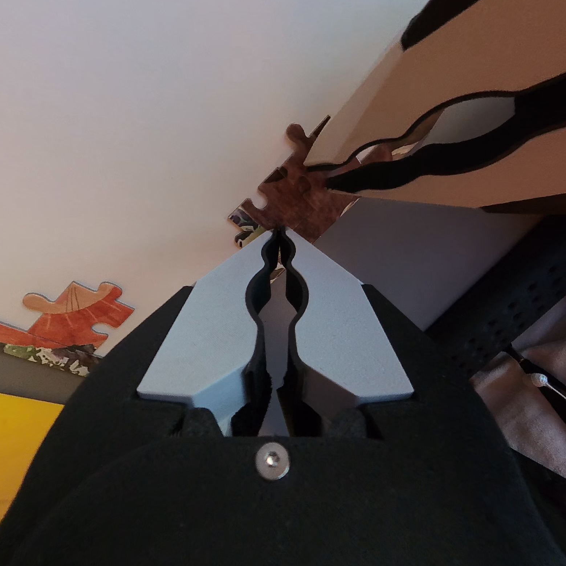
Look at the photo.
camera range gap pixel (272,355) over pixel (374,338) (millimetres) ... 131
camera range to pixel (505,280) (millimetres) ... 239
nearest to cam (pixel (169,208)|pixel (528,369)) ... pixel (169,208)
estimated depth of pixel (78,68) (millimetres) ... 91
estimated depth of pixel (465,48) (millimetres) ... 67
pixel (169,208) distance from pixel (374,338) (millimetres) ... 102
d(pixel (78,68), pixel (272,355)) (millimetres) ... 180
